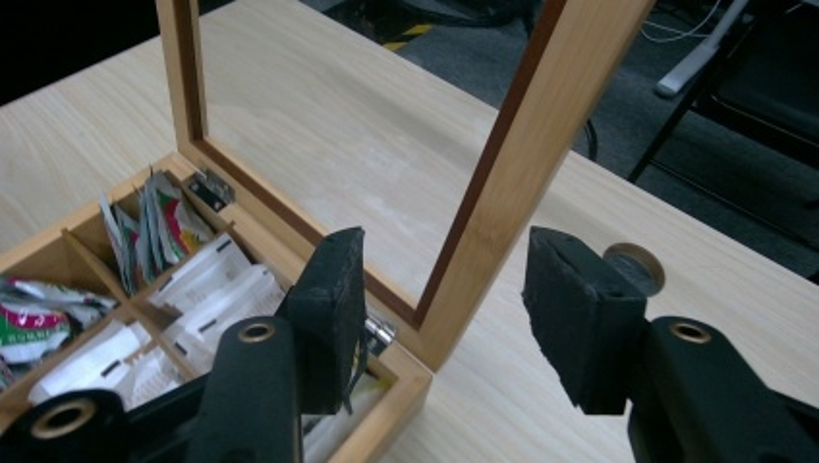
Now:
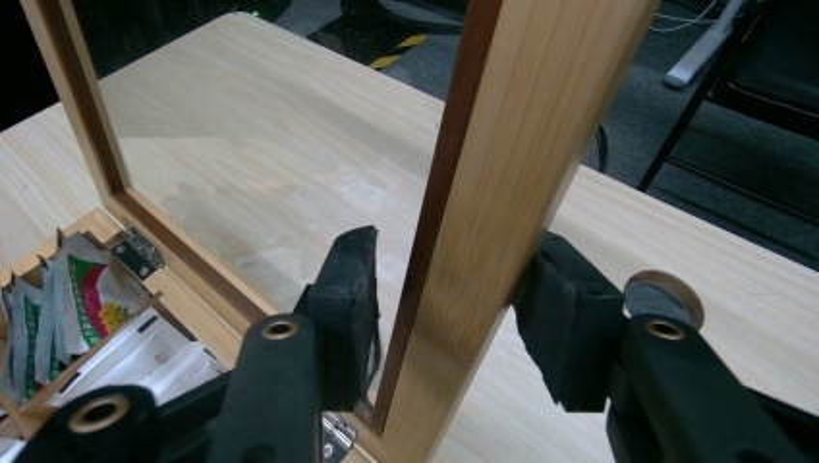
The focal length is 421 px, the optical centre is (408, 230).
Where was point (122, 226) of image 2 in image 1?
[197, 169]
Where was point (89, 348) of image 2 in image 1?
[179, 260]
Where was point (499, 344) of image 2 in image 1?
[497, 291]
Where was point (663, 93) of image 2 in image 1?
[653, 100]
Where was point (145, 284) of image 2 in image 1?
[220, 215]
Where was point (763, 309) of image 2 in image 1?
[713, 279]
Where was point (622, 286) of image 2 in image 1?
[602, 253]
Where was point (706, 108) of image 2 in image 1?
[690, 118]
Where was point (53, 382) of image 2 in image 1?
[152, 284]
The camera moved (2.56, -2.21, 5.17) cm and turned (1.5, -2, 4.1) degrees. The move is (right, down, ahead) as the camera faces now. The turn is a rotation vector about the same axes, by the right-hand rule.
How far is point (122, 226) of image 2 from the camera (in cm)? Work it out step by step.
In image 1: (197, 169)
Lens distortion: small
Corrected for the turn = (197, 169) rotated by (-1.5, 2, -4.1) degrees = (212, 196)
Disparity in x = 212 - 122 = 90 px
Pixels from centre = 212 - 408 = -196 px
Depth = (focal length · move right - pixels from centre · move ahead) / disparity = (421 · 2.56 - (-196) · 5.17) / 90 = (1077.76 - (-1013.32)) / 90 = 2091.08 / 90 = 23.2 cm
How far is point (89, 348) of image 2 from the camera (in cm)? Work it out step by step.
In image 1: (179, 260)
Lens distortion: small
Corrected for the turn = (179, 260) rotated by (-1.5, 2, -4.1) degrees = (200, 286)
Disparity in x = 200 - 89 = 111 px
Pixels from centre = 200 - 408 = -208 px
Depth = (focal length · move right - pixels from centre · move ahead) / disparity = (421 · 2.56 - (-208) · 5.17) / 111 = (1077.76 - (-1075.36)) / 111 = 2153.12 / 111 = 19.4 cm
